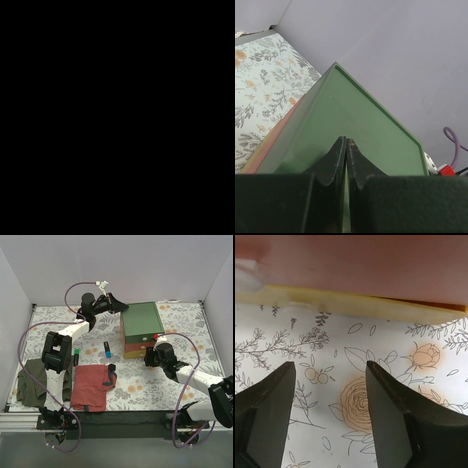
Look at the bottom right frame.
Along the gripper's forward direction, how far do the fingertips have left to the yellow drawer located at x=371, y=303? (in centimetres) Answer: 1.9 centimetres
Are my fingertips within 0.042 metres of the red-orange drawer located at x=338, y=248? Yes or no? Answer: No
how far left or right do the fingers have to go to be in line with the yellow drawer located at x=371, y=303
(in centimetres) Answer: Right by 2.2 centimetres
